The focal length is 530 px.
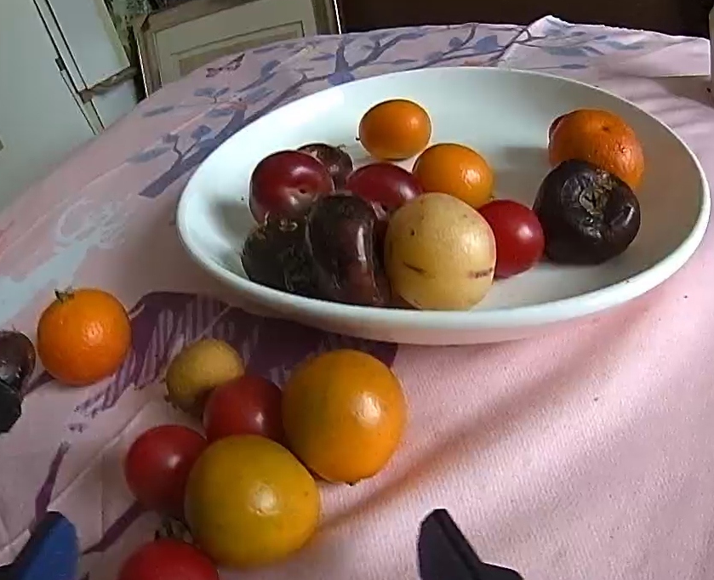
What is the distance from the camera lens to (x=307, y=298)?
0.178 metres

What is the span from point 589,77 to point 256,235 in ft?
1.131

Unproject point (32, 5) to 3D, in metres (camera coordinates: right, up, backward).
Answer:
(-0.825, 0.849, -1.101)

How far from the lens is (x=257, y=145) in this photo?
0.309m

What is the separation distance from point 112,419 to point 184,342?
0.151 ft

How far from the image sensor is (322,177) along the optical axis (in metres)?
0.238

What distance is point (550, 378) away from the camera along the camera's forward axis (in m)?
0.170

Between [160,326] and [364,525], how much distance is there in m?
0.141

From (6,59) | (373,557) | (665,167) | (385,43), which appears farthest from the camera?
(6,59)

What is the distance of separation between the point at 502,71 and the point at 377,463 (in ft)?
0.931

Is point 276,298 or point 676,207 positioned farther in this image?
point 676,207

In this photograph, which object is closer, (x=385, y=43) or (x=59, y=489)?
(x=59, y=489)

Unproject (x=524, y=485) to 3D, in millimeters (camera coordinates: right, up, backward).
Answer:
(51, -54, -141)

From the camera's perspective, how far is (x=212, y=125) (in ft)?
1.502

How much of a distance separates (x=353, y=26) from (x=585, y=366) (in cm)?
122.2

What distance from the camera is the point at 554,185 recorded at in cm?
20.0

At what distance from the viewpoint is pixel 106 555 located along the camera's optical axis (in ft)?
0.464

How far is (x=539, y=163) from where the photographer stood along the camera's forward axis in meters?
0.273

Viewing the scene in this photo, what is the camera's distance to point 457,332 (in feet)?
0.501

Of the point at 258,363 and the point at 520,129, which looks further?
the point at 520,129

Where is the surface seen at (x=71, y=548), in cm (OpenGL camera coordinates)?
(-6.0, -5.4, -8.9)

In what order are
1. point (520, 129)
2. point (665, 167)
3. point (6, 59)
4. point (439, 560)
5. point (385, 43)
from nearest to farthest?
point (439, 560) < point (665, 167) < point (520, 129) < point (385, 43) < point (6, 59)

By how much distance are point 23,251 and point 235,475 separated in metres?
0.321
